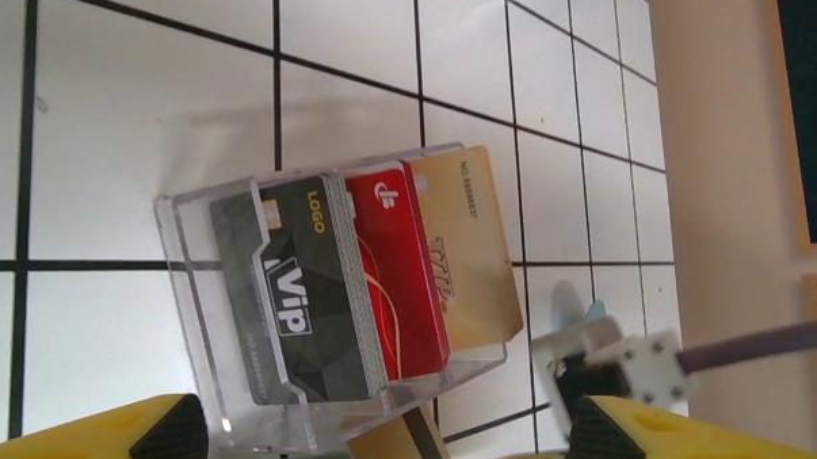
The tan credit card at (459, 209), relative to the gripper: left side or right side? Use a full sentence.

To center on the tan credit card at (459, 209), the arm must translate right.

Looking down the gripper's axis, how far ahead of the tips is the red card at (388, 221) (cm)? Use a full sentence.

Along where the gripper points, the separation between its tips and the red card at (388, 221) is 12.7 cm.

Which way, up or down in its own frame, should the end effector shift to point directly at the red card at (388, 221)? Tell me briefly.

You'd move down.

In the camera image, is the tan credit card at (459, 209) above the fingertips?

Yes.

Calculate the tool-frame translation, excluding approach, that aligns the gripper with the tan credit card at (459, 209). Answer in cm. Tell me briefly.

Move 3.2 cm to the right and 2.4 cm down.

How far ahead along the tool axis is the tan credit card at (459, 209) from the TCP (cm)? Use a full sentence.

The remaining forward travel before the fingers are even with the tan credit card at (459, 209) is 14.0 cm.

